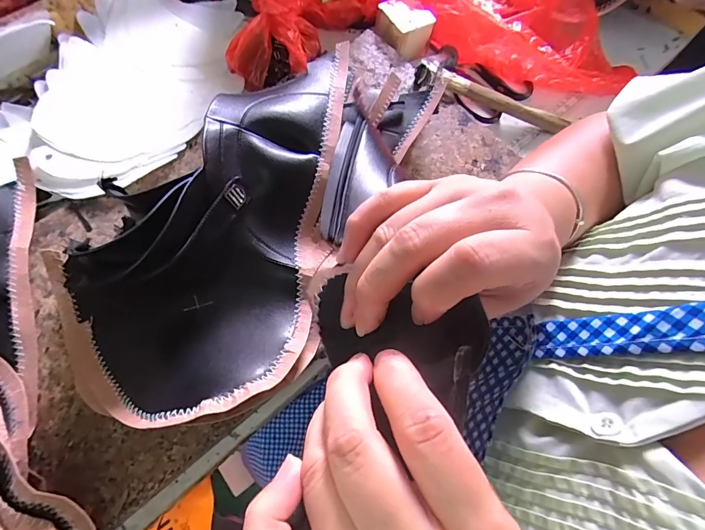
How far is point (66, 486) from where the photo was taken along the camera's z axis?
32.7 cm

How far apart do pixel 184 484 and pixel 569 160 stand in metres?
0.414

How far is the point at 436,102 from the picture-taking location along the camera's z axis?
43.0 centimetres

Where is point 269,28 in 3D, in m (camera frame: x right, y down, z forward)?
(-0.105, -0.300, 0.488)

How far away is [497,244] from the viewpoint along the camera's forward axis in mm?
137

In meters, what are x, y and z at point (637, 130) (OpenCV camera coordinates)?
(0.180, -0.084, 0.243)

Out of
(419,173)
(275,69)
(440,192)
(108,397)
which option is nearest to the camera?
(440,192)

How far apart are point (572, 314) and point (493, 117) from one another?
1.226ft

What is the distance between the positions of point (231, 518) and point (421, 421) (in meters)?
0.983

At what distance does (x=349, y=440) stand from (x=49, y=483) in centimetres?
34.8

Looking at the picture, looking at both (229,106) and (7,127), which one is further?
(7,127)

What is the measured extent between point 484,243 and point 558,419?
0.109m

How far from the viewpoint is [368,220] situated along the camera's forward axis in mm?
173

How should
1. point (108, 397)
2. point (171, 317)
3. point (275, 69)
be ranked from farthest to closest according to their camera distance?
point (275, 69), point (171, 317), point (108, 397)

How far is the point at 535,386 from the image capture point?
20.5 centimetres

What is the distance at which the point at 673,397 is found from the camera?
16.1 centimetres

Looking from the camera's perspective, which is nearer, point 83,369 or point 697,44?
point 83,369

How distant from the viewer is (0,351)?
351 millimetres

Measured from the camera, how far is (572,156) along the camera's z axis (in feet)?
0.856

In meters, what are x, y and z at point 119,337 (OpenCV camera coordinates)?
(-0.211, 0.065, 0.349)

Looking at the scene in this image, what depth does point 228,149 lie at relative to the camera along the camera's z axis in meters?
0.351

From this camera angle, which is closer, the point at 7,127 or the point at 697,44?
the point at 7,127

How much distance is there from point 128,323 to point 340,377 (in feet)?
0.966
